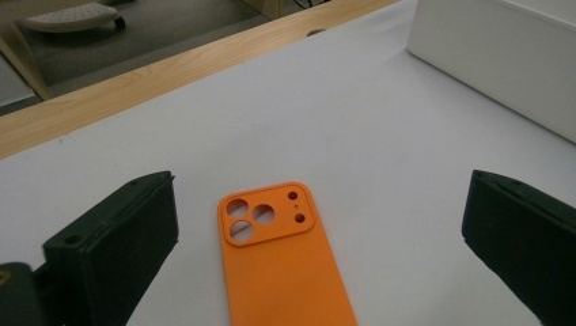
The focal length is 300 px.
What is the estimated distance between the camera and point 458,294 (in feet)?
0.650

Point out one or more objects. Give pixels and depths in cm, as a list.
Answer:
- flat orange plastic phone case (285,265): 19.9 cm

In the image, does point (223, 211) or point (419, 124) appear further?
point (419, 124)

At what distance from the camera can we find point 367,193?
0.246 metres

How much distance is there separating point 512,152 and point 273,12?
5.185 ft

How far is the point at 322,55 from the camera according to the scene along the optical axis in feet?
1.216

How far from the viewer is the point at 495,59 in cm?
29.4

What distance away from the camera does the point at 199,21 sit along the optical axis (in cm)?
158.8

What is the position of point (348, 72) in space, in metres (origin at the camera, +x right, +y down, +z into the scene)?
(0.073, -0.107, 0.349)

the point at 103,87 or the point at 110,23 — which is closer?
the point at 103,87

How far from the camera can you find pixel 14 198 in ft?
0.776

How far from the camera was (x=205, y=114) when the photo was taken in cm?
30.0

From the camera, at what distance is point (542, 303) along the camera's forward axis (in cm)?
6.2

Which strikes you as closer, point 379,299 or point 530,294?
point 530,294

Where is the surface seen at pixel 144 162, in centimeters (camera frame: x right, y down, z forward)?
(-12.7, 0.0, 26.2)

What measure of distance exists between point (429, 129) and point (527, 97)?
10.1 cm

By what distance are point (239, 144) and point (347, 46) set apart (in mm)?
211

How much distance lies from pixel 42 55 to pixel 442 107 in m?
1.748
